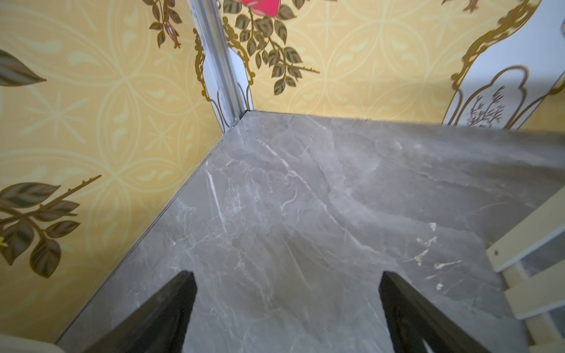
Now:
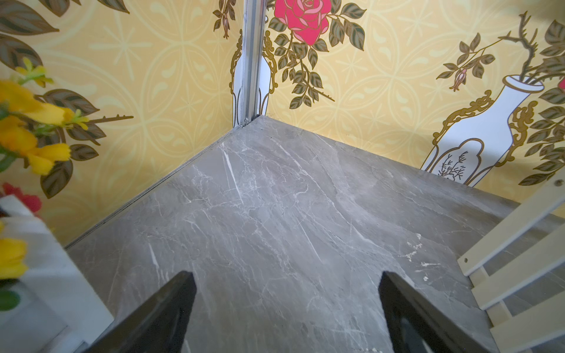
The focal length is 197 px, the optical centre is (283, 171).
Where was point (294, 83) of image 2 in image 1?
[270, 66]
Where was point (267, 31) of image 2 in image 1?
[224, 17]
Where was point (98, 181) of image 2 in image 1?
[90, 244]
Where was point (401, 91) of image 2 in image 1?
[397, 36]
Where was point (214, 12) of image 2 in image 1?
[151, 27]
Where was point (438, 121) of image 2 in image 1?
[456, 58]
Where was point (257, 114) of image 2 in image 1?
[245, 110]
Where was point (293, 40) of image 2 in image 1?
[254, 17]
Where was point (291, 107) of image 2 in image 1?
[276, 93]
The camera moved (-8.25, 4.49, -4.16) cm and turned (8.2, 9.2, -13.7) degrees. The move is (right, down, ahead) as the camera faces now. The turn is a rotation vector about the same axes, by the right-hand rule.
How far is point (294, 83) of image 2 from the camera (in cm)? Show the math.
Match in image 1: (270, 66)
Lens distortion: small, but non-square pixels can throw off triangulation
Depth ≈ 49.9 cm
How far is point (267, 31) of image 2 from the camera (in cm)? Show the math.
Match in image 1: (224, 17)
Lens distortion: small, but non-square pixels can throw off triangulation
Depth ≈ 46.2 cm
